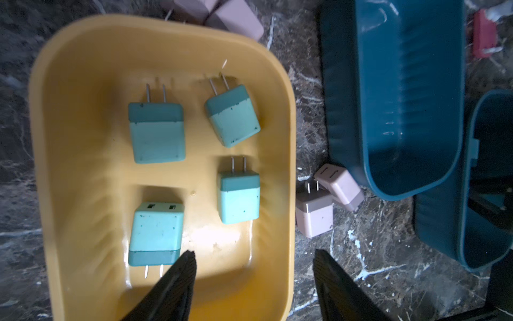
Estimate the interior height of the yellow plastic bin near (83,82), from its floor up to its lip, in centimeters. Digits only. 6.2
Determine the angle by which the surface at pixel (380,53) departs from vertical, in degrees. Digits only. 88
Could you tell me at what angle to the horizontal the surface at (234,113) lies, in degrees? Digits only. 3
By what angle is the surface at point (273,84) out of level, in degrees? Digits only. 86
